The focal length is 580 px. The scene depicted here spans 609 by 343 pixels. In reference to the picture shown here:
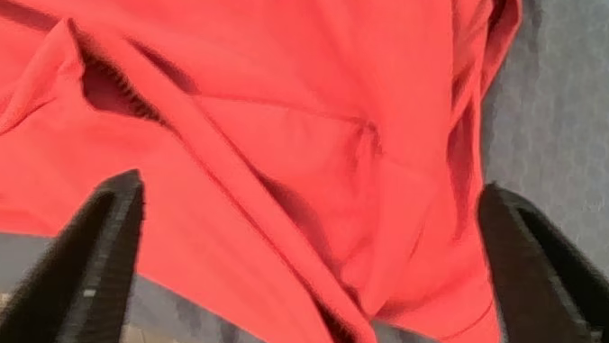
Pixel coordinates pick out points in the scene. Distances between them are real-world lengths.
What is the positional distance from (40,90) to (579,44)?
20.3 centimetres

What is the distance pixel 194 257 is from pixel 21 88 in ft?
0.299

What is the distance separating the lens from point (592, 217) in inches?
8.78

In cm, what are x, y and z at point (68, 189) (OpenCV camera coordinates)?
(-9.4, 0.7, 22.3)

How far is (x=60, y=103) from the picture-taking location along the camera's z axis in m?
0.215

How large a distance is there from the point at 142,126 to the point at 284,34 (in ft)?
0.209

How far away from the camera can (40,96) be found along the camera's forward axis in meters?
0.216

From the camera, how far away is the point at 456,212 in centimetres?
21.7

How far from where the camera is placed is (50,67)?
0.213m

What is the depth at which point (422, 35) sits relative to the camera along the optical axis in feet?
0.644

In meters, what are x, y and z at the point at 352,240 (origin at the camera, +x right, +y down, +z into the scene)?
(0.018, 0.027, 0.223)

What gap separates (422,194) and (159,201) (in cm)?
9.7

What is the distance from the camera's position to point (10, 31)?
0.226 meters

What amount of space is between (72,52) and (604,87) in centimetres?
19.8

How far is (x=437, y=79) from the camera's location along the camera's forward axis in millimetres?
197

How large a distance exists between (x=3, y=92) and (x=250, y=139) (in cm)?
10.0

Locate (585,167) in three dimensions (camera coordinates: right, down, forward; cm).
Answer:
(10.4, -0.1, 22.4)

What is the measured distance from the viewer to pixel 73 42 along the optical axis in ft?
0.705
